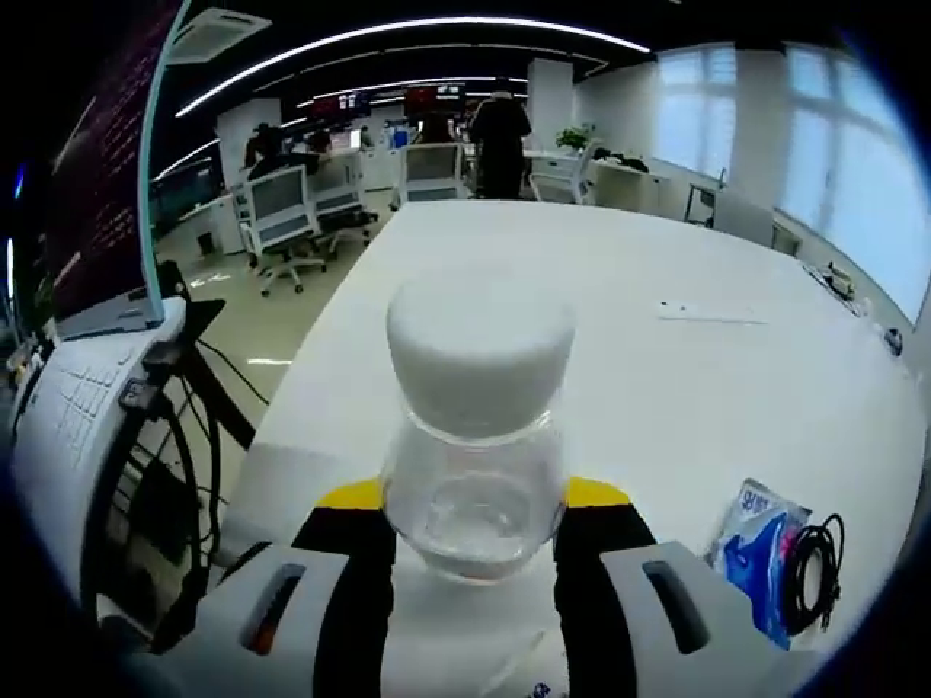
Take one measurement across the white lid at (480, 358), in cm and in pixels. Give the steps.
Actual span ≈ 3.6 cm
Edges: (480, 266), (480, 436)
Apparent span = 436 - 266 = 170 px
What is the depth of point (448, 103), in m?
2.36
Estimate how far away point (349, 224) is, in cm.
253.0
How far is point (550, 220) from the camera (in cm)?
66.9
